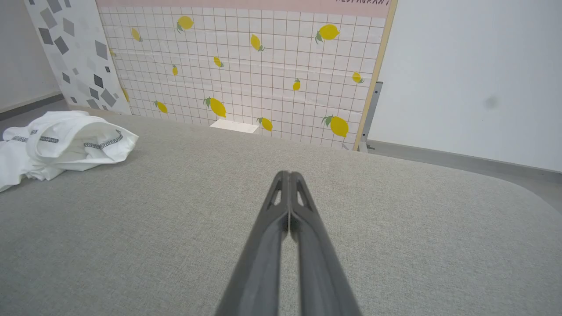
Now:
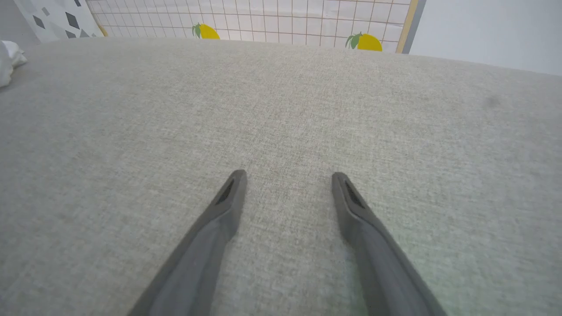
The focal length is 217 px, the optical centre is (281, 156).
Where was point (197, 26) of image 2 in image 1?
[208, 99]
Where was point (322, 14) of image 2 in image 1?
[304, 101]
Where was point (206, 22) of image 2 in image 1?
[216, 97]
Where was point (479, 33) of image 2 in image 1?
[419, 117]
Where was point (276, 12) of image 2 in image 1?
[271, 96]
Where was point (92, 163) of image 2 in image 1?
[202, 217]
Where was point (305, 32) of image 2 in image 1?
[292, 111]
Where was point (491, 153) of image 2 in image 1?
[366, 217]
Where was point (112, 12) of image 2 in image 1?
[137, 81]
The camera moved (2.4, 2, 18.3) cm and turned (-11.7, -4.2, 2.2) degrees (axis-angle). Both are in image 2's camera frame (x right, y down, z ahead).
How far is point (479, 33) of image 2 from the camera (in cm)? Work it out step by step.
Match in image 1: (419, 117)
Lens distortion: too large to triangulate
Depth ≈ 71.7 cm
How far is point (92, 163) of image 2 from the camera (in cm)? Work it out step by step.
Match in image 1: (202, 217)
Lens distortion: too large to triangulate
Depth ≈ 11.7 cm
